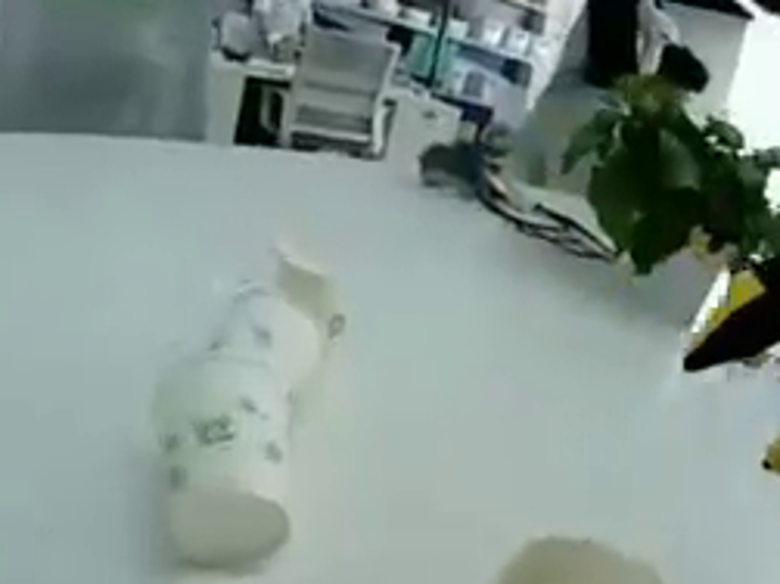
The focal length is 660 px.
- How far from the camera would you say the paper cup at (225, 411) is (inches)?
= 11.9
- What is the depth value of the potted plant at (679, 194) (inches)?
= 27.4
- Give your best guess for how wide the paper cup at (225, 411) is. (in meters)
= 0.058
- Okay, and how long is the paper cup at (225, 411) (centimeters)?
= 10.3
